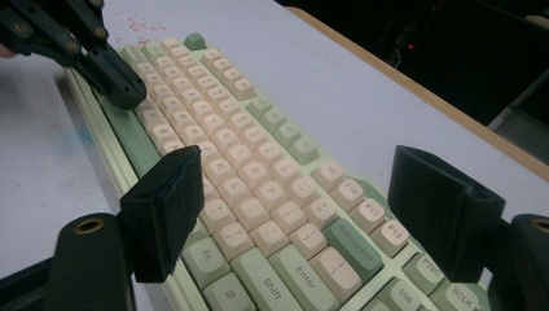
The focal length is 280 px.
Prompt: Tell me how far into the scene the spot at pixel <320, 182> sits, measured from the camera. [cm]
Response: 20 cm from the camera.

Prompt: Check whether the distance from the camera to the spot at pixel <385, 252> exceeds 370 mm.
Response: no

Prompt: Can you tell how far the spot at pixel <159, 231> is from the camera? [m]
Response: Depth: 0.07 m.

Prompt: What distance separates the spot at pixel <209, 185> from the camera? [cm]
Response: About 18 cm from the camera.

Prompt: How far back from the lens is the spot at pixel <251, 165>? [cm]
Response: It's 19 cm away.

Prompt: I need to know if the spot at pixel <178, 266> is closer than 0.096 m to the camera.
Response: no

